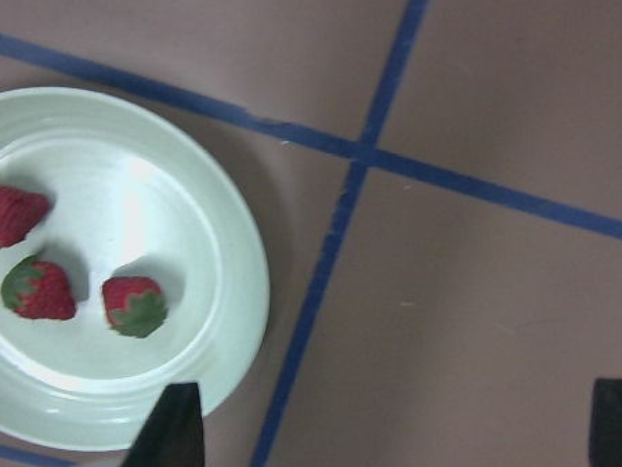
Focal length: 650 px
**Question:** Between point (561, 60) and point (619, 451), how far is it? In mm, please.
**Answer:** approximately 233mm

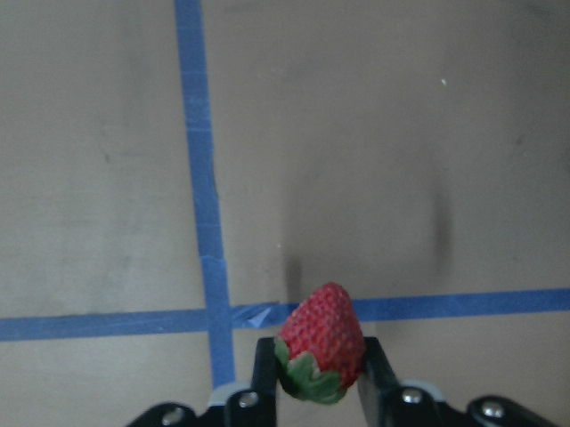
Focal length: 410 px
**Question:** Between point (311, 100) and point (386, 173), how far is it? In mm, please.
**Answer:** approximately 41mm

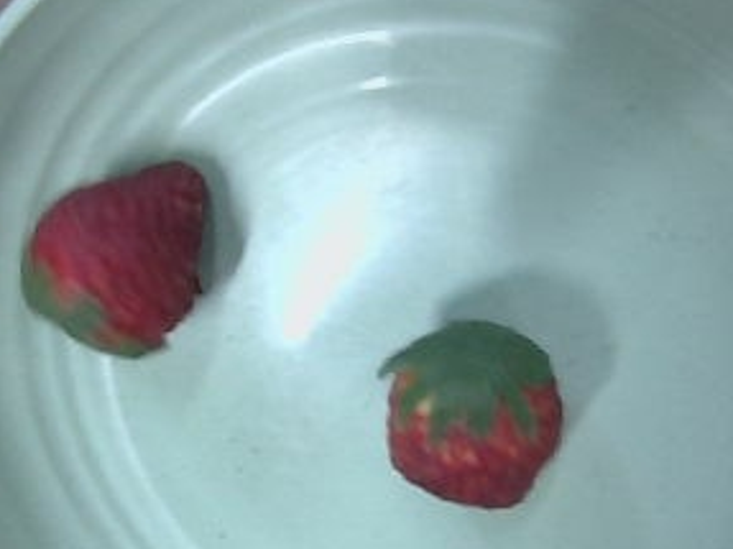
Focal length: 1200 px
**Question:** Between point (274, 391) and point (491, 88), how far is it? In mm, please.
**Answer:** approximately 75mm

